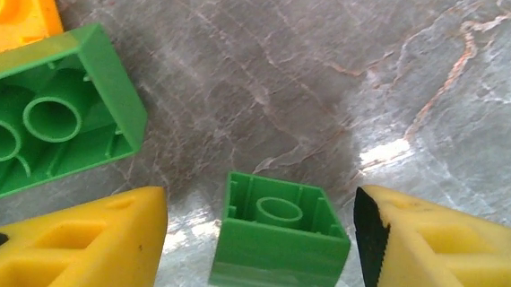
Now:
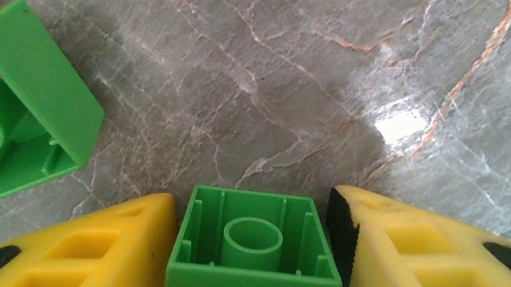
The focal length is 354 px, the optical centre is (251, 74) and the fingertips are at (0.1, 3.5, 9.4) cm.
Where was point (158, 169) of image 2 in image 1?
[184, 162]
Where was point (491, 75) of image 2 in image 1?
[452, 100]
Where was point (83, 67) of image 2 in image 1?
[131, 77]
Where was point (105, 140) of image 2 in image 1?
[144, 136]
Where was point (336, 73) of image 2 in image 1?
[332, 92]
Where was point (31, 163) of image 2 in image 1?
[92, 149]
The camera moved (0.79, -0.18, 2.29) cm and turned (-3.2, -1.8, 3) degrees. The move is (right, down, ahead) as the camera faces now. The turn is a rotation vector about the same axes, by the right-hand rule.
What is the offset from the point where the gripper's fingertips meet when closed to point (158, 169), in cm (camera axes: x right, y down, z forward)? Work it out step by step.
Match in image 1: (184, 162)
Lens distortion: small
Without the rotation = (184, 162) rotated by (3.2, 1.8, -3) degrees = (200, 144)
Disparity in x = 200 - 158 = 42 px
Pixels from centre = 200 - 251 = -51 px
Depth = (focal length × move right - pixels from centre × move ahead) / disparity = (354 × 0.79 - (-51) × 2.29) / 42 = (279.66 - (-116.79)) / 42 = 396.45 / 42 = 9.4 cm
Right of the camera = (x - centre x) × depth / focal length = (158 - 251) × 9.4 / 354 = -2.5 cm
Down from the camera = (y - centre y) × depth / focal length = (169 - 74) × 9.4 / 354 = 2.5 cm
Offset = (right, down, depth) - fingertips = (-2.5, 2.5, 9.4) - (0.1, 3.5, 9.4) = (-2.6, -1.0, 0.0) cm
If I closed now, would that point be between the fingertips? maybe
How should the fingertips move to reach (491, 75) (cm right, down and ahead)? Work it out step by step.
Match in image 1: (452, 100)
Lens distortion: small
Without the rotation = (452, 100) rotated by (3.2, 1.8, -3) degrees = (467, 69)
Disparity in x = 467 - 491 = -24 px
Pixels from centre = 467 - 251 = 216 px
Depth = (focal length × move right - pixels from centre × move ahead) / disparity = (354 × 0.79 - 216 × 2.29) / (-24) = (279.66 - 494.64) / (-24) = -214.98 / (-24) = 9.0 cm
Right of the camera = (x - centre x) × depth / focal length = (491 - 251) × 9.0 / 354 = 6.1 cm
Down from the camera = (y - centre y) × depth / focal length = (75 - 74) × 9.0 / 354 = 0.0 cm
Offset = (right, down, depth) - fingertips = (6.1, 0.0, 9.0) - (0.1, 3.5, 9.4) = (6.0, -3.5, -0.4) cm
If I closed now, would that point be between the fingertips? no
